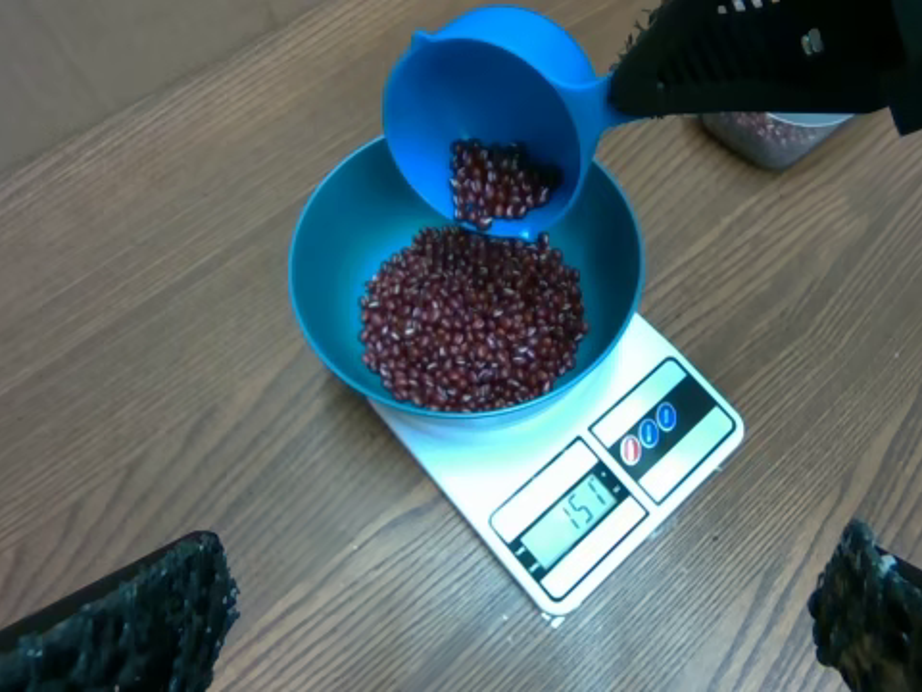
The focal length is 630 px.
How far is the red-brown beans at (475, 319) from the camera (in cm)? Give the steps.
Real size ~ 12.1 cm
Edge pixels: (362, 319), (584, 319)
Size in pixels = 584 - 362 = 222 px
Depth = focal length * real size / size in pixels = 630 * 12.1 / 222 = 34.3 cm
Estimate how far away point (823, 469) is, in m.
0.358
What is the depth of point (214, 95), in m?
0.474
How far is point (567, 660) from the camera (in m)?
0.312
